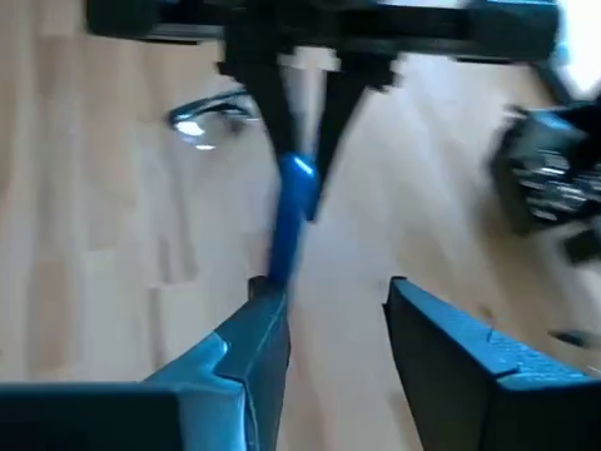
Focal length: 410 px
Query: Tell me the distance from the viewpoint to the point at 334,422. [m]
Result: The camera is 0.31 meters from the point at 334,422.
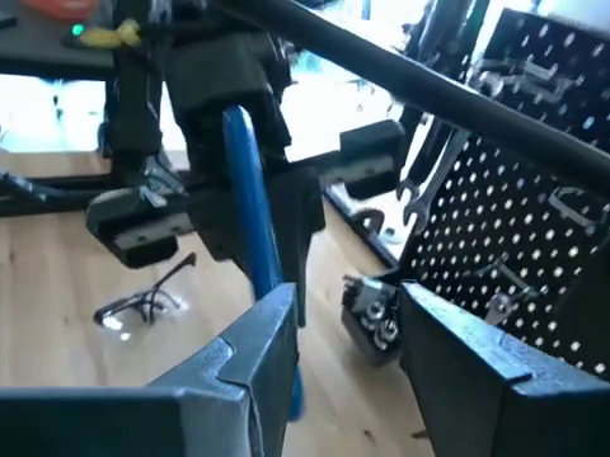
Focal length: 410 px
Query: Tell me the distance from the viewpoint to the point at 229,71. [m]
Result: The camera is 0.19 meters from the point at 229,71.
